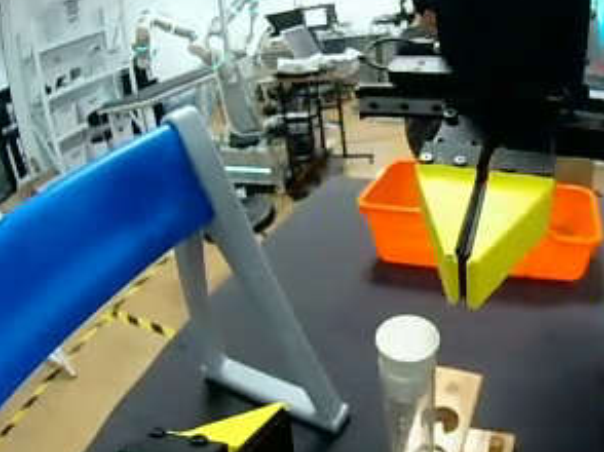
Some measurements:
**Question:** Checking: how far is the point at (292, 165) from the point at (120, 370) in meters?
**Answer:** 1.58

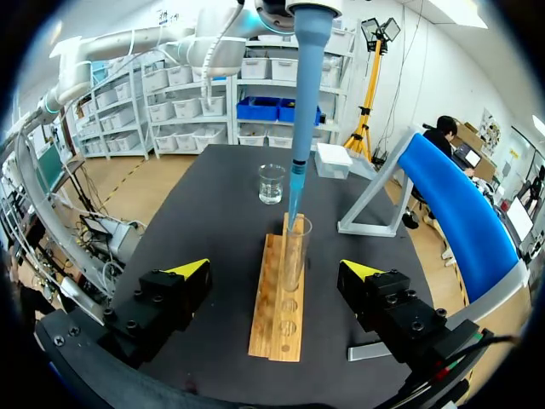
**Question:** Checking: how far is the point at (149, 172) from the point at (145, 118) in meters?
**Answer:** 0.86

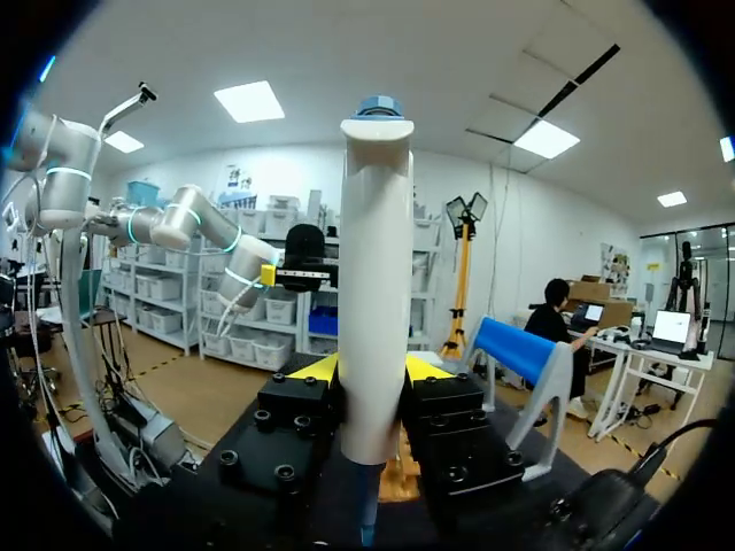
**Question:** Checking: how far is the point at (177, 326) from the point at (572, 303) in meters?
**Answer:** 5.09

